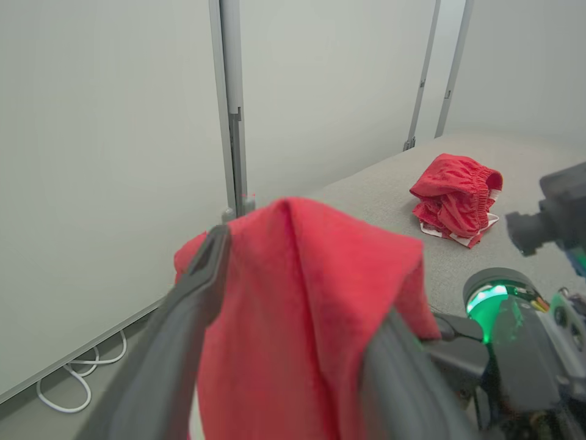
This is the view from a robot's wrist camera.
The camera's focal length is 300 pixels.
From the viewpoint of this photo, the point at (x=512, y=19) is 105.5 centimetres away.
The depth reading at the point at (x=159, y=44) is 52.8 centimetres.
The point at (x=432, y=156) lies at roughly 81.0 centimetres from the camera.
